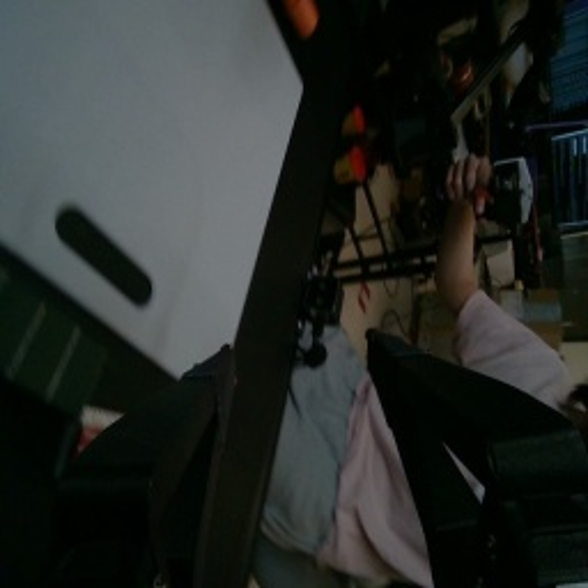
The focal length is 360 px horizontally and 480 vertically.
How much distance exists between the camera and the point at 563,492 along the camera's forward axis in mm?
72

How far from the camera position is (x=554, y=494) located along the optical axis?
72 millimetres

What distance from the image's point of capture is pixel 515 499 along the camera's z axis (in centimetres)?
7.1
